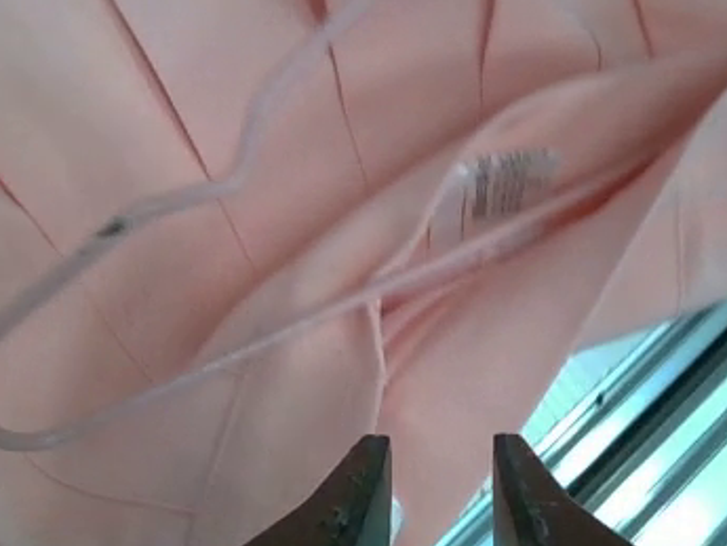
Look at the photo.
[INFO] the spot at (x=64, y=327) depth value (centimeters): 25
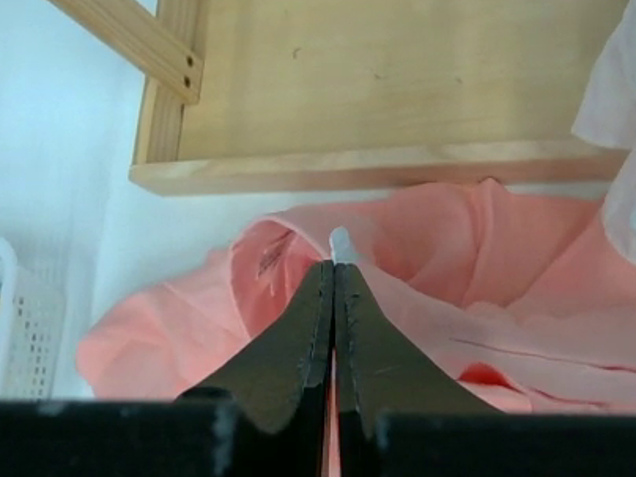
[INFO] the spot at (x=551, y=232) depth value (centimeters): 42
